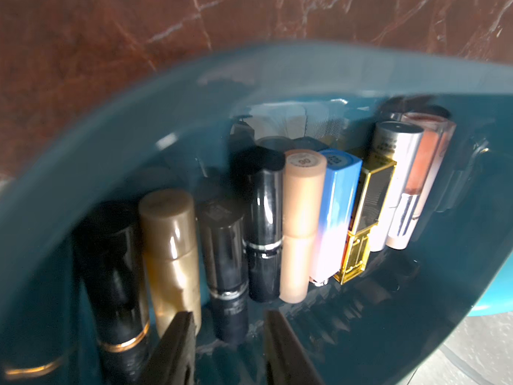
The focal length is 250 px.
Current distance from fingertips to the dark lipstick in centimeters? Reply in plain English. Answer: The Euclidean distance from the gripper fingertips to the dark lipstick is 2.1 centimeters.
